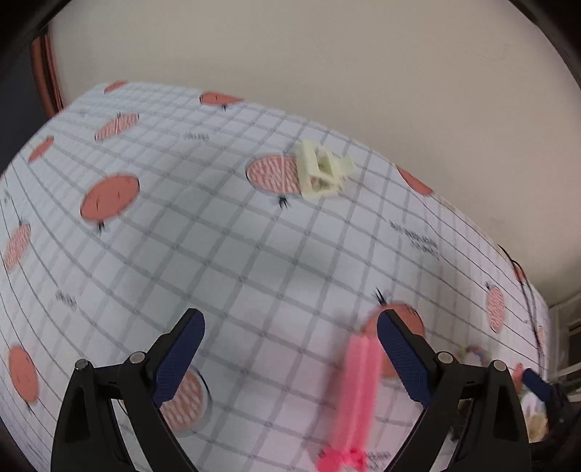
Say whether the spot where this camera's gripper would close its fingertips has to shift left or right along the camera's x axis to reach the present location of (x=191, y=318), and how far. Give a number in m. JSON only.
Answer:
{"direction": "left", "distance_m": 0.047}

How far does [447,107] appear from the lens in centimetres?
19.0

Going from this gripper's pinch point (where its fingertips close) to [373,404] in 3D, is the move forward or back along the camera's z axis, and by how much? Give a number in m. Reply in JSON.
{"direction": "back", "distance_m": 0.021}

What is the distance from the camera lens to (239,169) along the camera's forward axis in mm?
199

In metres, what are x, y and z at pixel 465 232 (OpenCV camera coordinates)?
(0.243, -0.024, 0.236)

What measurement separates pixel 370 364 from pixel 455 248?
0.638ft

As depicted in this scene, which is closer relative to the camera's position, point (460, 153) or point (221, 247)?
point (221, 247)

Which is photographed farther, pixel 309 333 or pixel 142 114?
pixel 142 114

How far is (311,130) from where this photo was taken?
9.77 inches

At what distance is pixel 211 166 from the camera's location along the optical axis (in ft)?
0.643

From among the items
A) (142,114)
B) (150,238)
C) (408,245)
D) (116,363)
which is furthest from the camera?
(142,114)

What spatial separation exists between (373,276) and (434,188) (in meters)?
0.226

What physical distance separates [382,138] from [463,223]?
16.7 cm

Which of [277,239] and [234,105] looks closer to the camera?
[277,239]

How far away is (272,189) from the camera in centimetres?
19.6

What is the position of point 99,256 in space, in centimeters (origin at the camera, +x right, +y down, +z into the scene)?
(-15.7, 0.6, 13.5)

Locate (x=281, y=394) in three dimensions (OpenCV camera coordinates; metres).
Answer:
(-0.005, 0.095, 0.125)

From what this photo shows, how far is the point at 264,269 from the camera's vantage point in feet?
0.530

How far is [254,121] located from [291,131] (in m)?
0.049

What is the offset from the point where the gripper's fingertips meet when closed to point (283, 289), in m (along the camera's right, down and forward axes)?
(-0.004, -0.006, 0.027)

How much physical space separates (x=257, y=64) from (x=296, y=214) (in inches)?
9.93

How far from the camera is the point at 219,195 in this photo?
0.182 metres

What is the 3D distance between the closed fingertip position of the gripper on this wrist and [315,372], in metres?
0.053

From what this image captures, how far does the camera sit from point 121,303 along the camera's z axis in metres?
0.126

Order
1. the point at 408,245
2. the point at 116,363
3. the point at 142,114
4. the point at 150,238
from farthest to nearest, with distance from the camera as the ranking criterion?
the point at 142,114
the point at 408,245
the point at 150,238
the point at 116,363

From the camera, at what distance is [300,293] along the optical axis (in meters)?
0.159

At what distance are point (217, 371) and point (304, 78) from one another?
34.3cm
